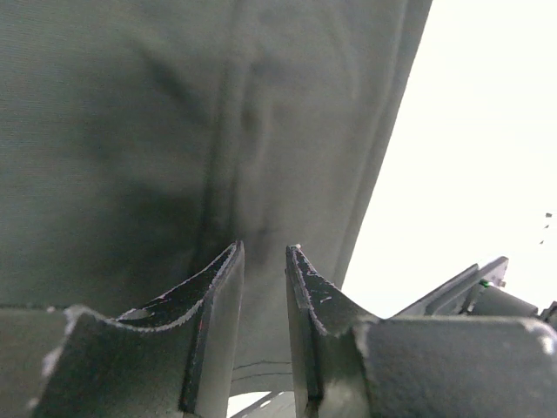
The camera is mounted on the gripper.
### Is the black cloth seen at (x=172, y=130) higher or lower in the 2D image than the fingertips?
higher

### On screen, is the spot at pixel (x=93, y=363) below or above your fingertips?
below

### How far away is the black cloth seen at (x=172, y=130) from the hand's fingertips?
6 cm

